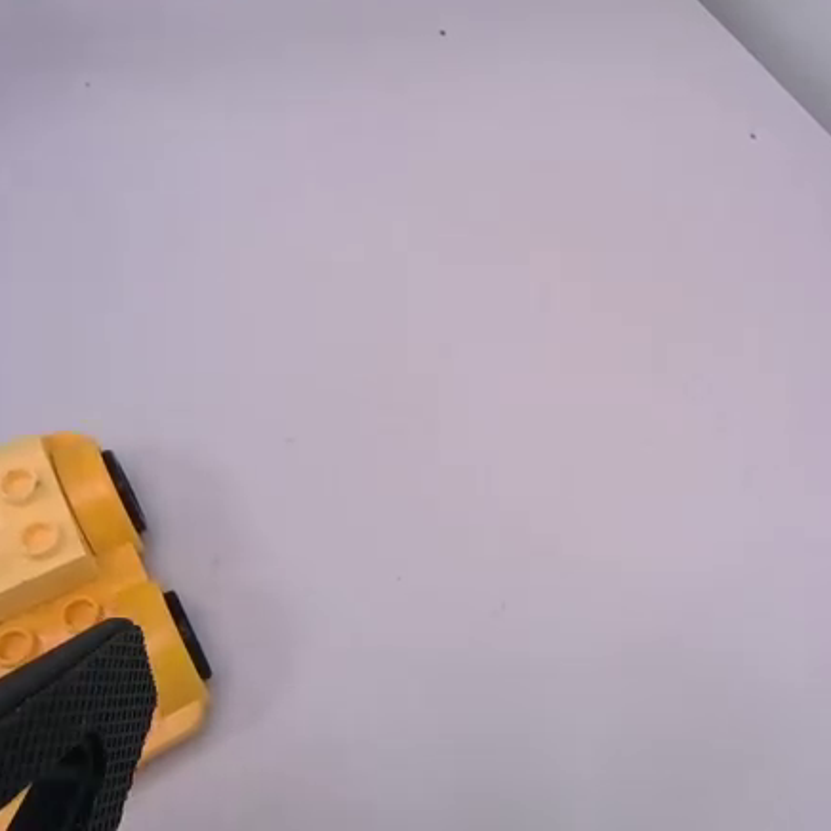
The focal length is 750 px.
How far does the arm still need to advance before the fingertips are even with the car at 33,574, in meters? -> 0.071
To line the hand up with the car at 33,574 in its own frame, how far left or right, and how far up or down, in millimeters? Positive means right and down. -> [-115, 48]
